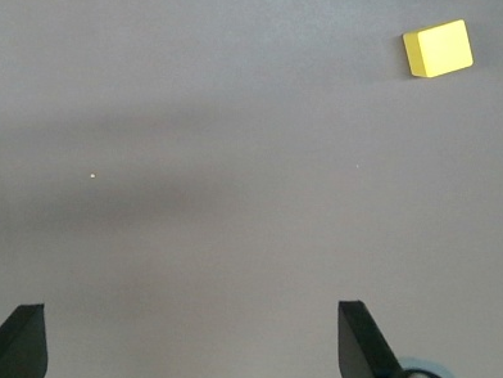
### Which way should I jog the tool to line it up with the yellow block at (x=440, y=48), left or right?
Right.

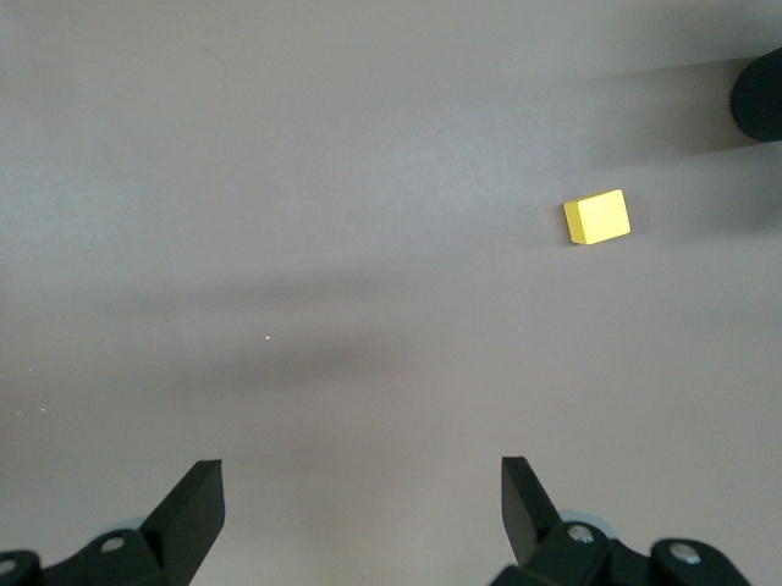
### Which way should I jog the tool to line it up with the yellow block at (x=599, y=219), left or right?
Right.

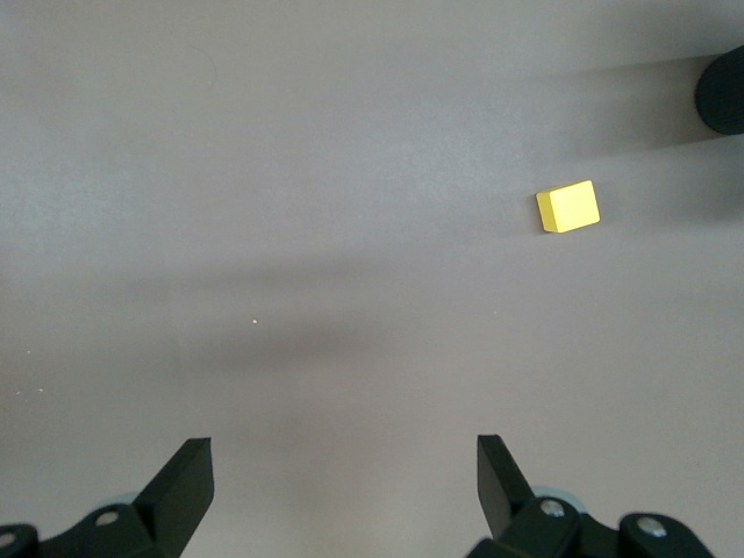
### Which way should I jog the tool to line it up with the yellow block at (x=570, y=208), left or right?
Right.

